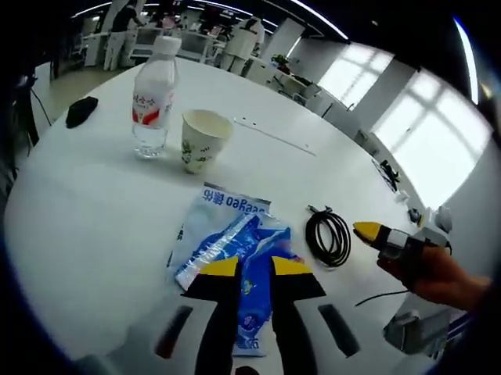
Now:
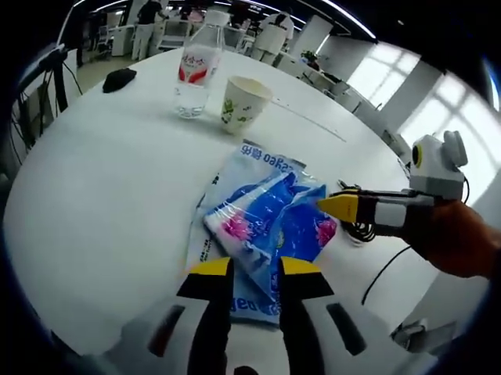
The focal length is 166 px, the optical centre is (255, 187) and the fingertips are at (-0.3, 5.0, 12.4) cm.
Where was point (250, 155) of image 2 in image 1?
[211, 200]
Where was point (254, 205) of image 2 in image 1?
[221, 256]
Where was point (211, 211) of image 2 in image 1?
[181, 268]
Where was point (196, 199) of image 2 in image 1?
[165, 258]
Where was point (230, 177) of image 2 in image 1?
[194, 229]
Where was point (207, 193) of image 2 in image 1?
[173, 250]
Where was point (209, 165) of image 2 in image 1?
[172, 216]
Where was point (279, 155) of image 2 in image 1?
[243, 196]
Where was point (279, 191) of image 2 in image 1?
[244, 237]
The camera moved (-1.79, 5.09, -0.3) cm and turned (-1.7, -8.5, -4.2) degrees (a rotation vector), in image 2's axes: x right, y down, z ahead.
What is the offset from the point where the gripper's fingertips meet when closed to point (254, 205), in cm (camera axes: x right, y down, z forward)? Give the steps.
Match in image 1: (221, 256)
Lens distortion: too large to triangulate
Estimated depth ≈ 17.0 cm
Right of the camera = (x - centre x) · depth / focal length = (254 - 255) · 17.0 / 166 = -0.1 cm
Down from the camera = (y - centre y) · depth / focal length = (205 - 187) · 17.0 / 166 = 1.8 cm
Offset = (right, down, depth) - fingertips = (-0.1, 1.8, 17.0) - (-0.3, 5.0, 12.4) = (0.2, -3.2, 4.6) cm
Between the fingers? no
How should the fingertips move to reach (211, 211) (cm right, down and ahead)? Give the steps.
Match in image 1: (181, 268)
Lens distortion: too large to triangulate
Estimated depth ≈ 15.5 cm
Right of the camera ≈ -4.3 cm
Down from the camera ≈ 2.3 cm
Offset = (right, down, depth) - fingertips = (-4.3, 2.3, 15.5) - (-0.3, 5.0, 12.4) = (-4.0, -2.7, 3.1) cm
Between the fingers? no
